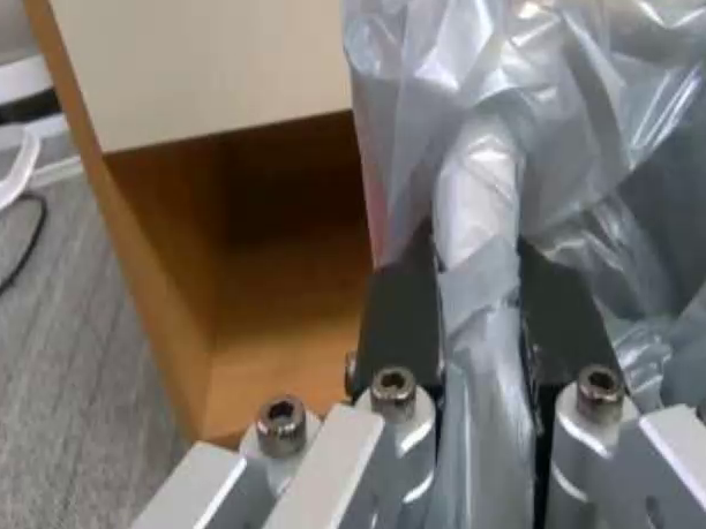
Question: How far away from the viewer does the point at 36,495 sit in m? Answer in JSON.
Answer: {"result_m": 0.554}

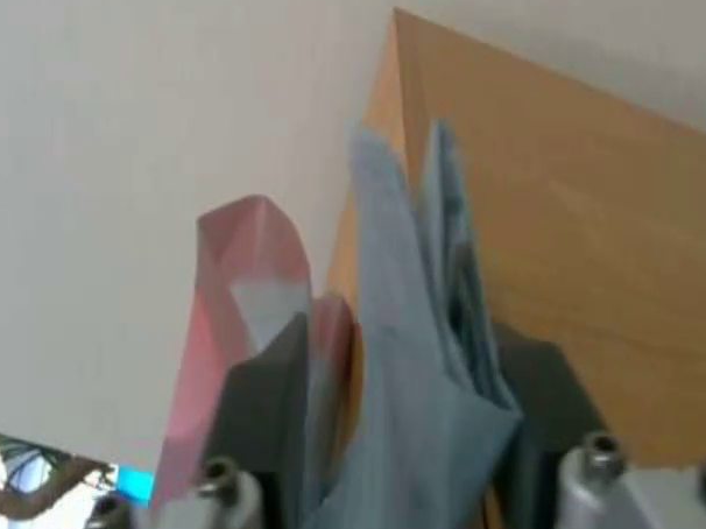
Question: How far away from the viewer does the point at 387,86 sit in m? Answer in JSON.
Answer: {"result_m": 0.332}

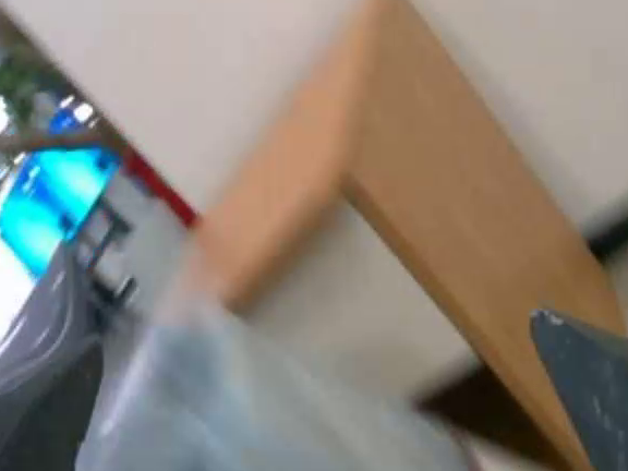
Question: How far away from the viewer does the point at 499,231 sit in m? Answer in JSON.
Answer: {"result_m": 0.522}

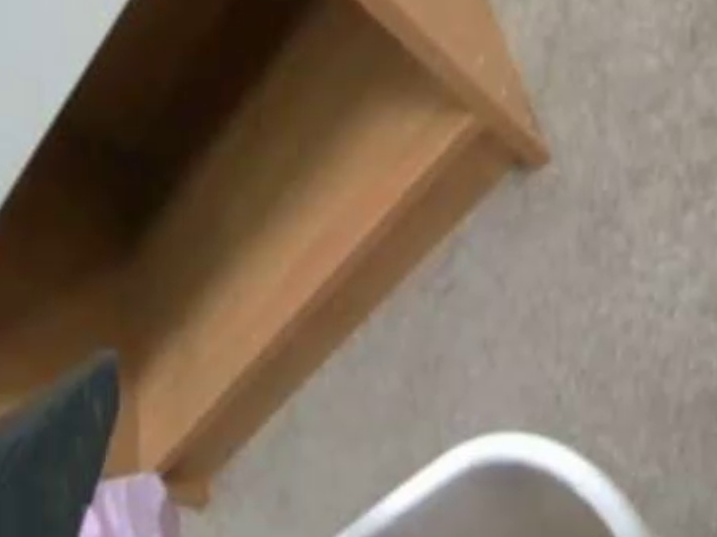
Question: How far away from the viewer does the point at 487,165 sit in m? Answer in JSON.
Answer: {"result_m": 0.559}

